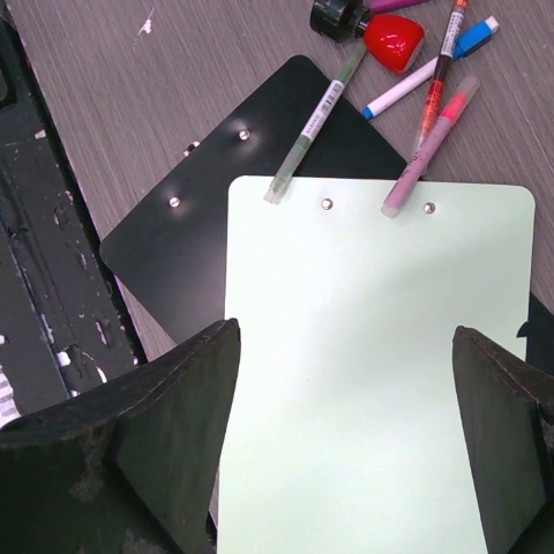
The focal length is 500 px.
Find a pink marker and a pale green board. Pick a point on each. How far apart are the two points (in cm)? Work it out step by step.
Pink marker: pixel (453, 110), depth ≈ 35.0 cm
Pale green board: pixel (358, 285), depth ≈ 36.0 cm
Difference across the image ≈ 14.0 cm
Depth difference = 36.0 − 35.0 = 1.0 cm
Straight-line distance = √(difference across the image² + depth difference²) = √(14.0² + 1.0²) = 14.0 cm
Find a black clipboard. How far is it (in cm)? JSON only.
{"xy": [164, 248], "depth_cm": 37.6}
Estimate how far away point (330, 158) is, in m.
0.367
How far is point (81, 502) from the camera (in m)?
0.065
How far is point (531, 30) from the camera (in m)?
0.361
